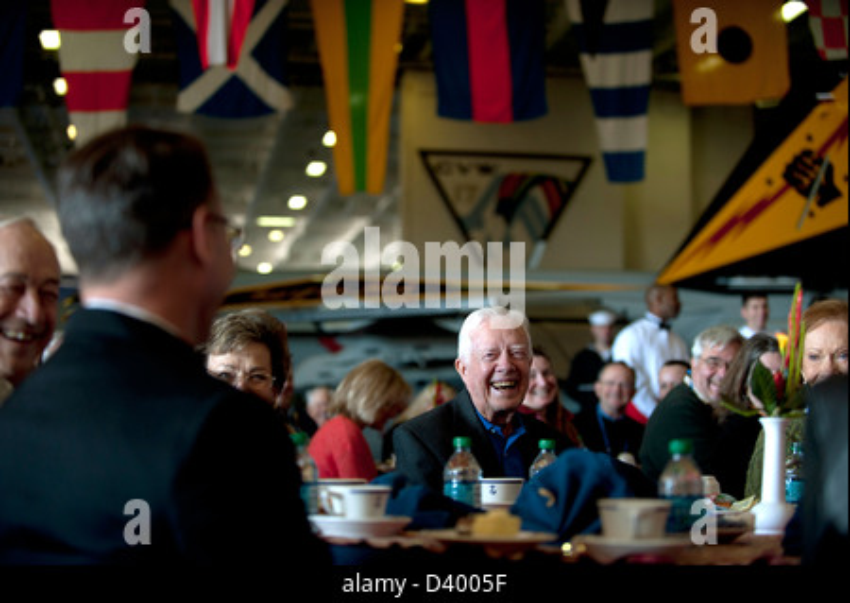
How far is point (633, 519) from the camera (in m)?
2.197
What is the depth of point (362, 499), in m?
2.455
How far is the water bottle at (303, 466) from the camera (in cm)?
289.1
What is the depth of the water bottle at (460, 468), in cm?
337.9
